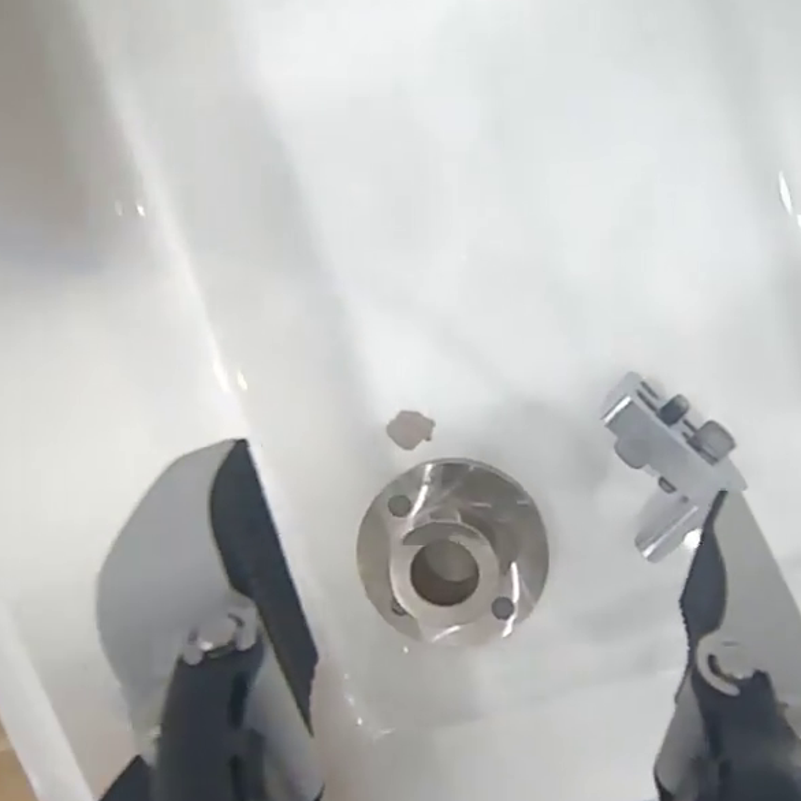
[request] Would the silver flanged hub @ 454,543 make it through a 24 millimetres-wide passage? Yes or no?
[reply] No.
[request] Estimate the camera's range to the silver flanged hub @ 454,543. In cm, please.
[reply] 18.7 centimetres.
